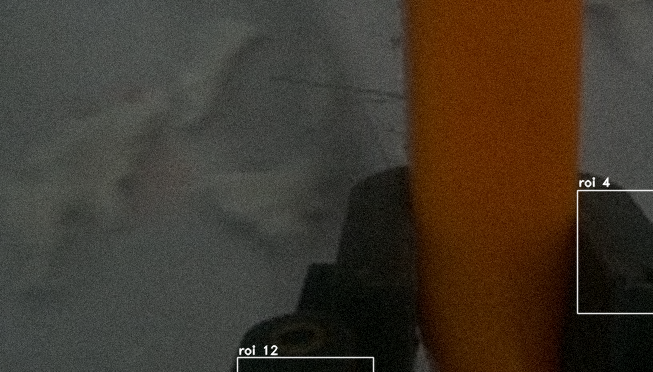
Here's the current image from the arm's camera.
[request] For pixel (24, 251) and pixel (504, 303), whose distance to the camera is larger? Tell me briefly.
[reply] The farther one is pixel (24, 251).
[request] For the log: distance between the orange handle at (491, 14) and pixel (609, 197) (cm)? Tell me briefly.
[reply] Looks like 3.2 centimetres.
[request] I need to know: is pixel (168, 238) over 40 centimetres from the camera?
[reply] no
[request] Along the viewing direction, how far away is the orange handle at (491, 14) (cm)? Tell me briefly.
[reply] 8.0 centimetres from the camera.
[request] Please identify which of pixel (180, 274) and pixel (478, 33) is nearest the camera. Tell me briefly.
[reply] Looks like pixel (478, 33).
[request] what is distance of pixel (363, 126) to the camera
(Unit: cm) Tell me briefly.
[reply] 22.7 centimetres or so.
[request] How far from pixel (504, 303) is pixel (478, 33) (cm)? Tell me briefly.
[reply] Best guess: 3.4 centimetres.
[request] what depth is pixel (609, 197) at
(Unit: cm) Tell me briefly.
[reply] Around 9.3 centimetres.
